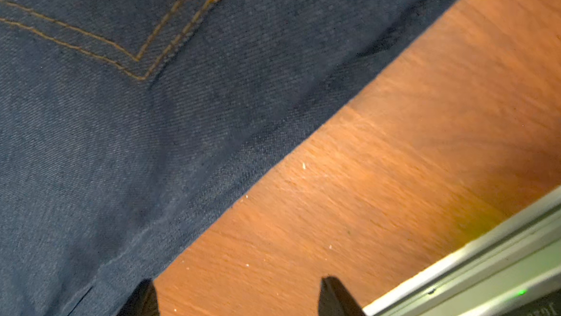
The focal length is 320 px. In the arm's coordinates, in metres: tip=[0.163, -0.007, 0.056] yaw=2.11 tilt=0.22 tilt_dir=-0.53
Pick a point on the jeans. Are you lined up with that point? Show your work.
Jeans: at (54, 88)
Going straight down, the gripper lands at: (255, 188)
Offset right in the picture ≈ -0.076 m
Offset up in the picture ≈ 0.035 m
Picture right, in the arm's axes = (cos(yaw), sin(yaw)) = (cos(2.11), sin(2.11)) = (-0.513, 0.858)
Picture up, in the arm's axes = (-sin(yaw), cos(yaw)) = (-0.858, -0.513)
Move = offset right × picture right + offset up × picture up = -0.076 × (-0.513, 0.858) + 0.035 × (-0.858, -0.513) = (0.009, -0.083) m
Target = tip + move = (0.163, -0.007) + (0.009, -0.083) = (0.172, -0.090) m
Length of the move = √(0.009² + (-0.083)²) = 0.083 m
Lined up (within 0.02 m)? 0.083 ≥ 0.02, so no
